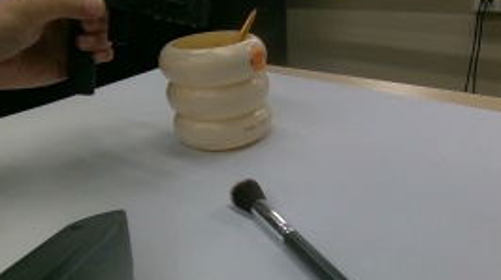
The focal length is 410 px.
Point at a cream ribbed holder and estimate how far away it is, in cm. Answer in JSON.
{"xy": [211, 66], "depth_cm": 35.6}
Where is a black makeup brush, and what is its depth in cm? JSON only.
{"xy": [247, 192], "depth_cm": 30.9}
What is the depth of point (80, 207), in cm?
33.8
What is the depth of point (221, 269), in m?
0.262
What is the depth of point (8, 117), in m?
0.548
